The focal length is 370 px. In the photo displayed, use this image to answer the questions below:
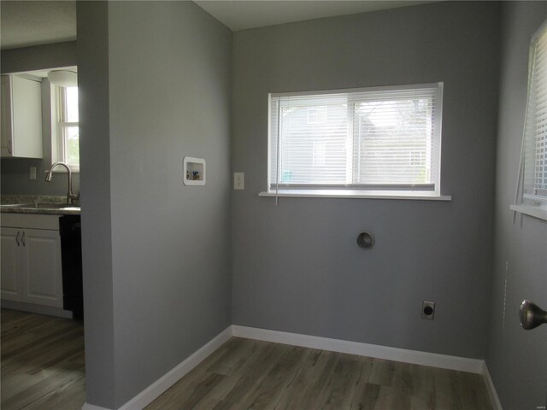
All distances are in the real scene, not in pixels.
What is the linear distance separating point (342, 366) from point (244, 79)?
2.17 metres

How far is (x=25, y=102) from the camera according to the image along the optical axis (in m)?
3.69

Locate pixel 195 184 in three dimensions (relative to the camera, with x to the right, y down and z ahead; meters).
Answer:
(-0.51, -0.14, 2.40)

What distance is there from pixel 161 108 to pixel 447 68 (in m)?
1.78

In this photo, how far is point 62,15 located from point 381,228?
2842 millimetres

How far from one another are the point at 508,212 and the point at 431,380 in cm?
114

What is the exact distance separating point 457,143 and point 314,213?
1036 mm

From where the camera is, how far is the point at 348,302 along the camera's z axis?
8.63 feet

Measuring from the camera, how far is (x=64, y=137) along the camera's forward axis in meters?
3.84

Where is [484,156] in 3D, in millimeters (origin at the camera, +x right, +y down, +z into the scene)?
(1306, -299, 2289)

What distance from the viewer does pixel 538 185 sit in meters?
1.48

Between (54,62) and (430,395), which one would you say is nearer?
(430,395)

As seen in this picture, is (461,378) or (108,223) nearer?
(108,223)

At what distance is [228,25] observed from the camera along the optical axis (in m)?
2.71

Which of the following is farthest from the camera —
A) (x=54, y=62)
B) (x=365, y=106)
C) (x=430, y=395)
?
(x=54, y=62)

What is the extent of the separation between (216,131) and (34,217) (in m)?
1.81

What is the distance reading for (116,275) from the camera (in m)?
1.79

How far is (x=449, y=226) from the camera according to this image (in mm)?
2381

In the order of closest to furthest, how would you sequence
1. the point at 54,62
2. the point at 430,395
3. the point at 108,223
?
the point at 108,223, the point at 430,395, the point at 54,62

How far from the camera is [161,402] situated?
6.66 feet

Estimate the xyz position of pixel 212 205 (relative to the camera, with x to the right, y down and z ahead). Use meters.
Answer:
(-0.44, 0.00, 2.63)

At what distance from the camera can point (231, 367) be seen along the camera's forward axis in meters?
2.43
